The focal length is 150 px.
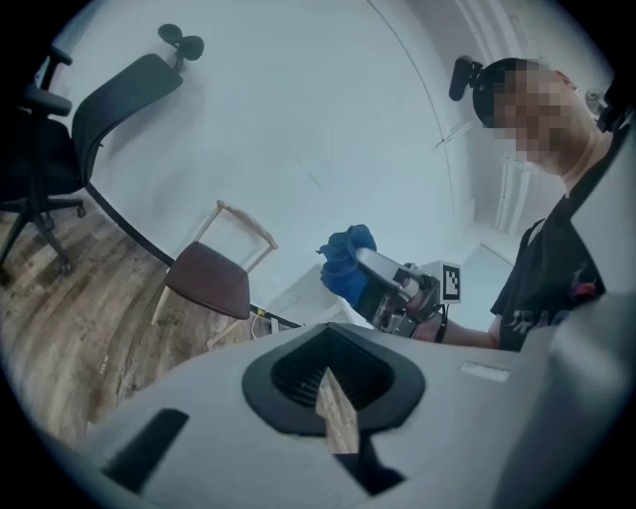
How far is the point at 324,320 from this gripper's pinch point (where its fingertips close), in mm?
914

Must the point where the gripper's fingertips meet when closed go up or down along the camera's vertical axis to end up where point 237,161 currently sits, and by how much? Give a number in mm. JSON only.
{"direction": "up", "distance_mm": 522}

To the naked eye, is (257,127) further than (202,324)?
No

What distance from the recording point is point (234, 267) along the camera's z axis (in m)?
0.797

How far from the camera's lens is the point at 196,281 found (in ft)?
1.709

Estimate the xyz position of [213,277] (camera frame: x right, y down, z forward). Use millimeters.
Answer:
(-517, 116, 618)

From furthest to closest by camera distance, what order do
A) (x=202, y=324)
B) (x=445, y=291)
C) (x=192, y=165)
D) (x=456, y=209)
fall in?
(x=456, y=209) → (x=202, y=324) → (x=192, y=165) → (x=445, y=291)

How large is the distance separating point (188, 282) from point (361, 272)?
663 millimetres

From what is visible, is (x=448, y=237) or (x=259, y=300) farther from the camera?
(x=448, y=237)

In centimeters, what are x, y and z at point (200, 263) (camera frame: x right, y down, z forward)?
(-57.8, 5.0, 59.8)

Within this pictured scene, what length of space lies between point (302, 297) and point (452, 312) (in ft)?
5.248

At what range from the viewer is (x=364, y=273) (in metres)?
0.201

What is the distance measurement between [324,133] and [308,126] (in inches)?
3.66

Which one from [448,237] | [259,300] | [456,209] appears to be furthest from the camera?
[448,237]

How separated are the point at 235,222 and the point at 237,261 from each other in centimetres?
27.9

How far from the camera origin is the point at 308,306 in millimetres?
1376

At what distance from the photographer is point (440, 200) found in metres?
1.164

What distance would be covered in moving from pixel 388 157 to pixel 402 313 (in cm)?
101.5

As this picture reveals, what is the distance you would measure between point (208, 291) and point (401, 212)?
1350mm

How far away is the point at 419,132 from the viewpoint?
2.593ft

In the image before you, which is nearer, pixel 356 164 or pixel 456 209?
pixel 356 164

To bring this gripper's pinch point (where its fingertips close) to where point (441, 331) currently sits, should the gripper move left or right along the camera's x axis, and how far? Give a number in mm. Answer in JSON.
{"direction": "right", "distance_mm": 196}

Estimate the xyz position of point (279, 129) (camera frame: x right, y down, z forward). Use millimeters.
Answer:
(-212, -622, 613)

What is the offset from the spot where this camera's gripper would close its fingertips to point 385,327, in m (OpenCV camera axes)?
(0.088, 0.060, 0.095)

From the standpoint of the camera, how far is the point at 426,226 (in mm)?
1265

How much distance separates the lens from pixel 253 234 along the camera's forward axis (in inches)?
34.12

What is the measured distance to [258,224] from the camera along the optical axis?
31.03 inches
